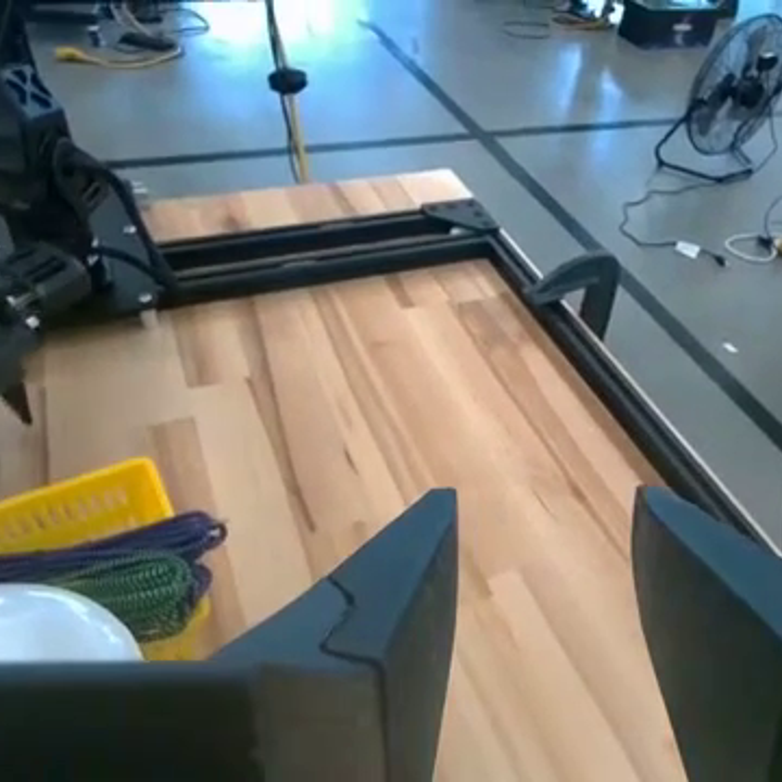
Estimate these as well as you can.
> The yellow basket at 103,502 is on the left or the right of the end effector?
left
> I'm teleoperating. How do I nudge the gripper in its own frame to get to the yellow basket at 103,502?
left 224 mm, then down 138 mm, then forward 247 mm
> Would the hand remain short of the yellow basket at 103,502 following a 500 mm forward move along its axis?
no
